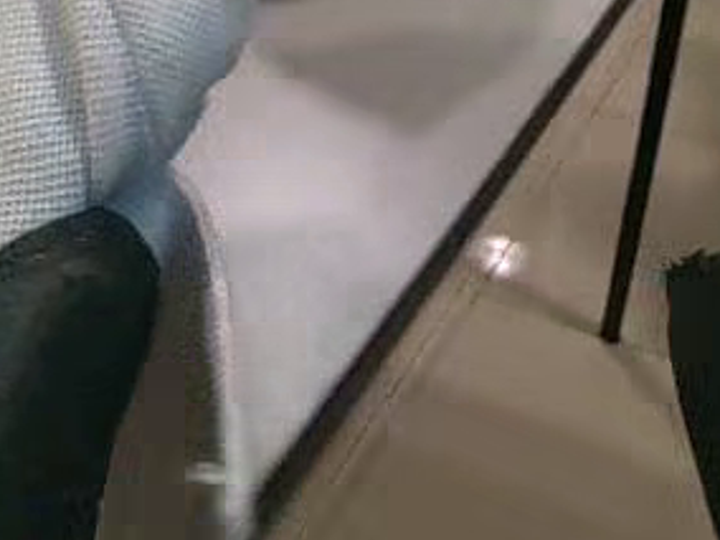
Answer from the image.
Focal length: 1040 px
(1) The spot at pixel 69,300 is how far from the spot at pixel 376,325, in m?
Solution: 0.196 m
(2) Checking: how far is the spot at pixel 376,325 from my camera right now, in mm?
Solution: 273 mm
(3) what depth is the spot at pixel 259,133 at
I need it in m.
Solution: 0.334 m
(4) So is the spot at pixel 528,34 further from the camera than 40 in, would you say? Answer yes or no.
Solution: No
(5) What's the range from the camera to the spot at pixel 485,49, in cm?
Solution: 38.5 cm
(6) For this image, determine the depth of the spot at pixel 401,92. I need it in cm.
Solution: 35.8 cm
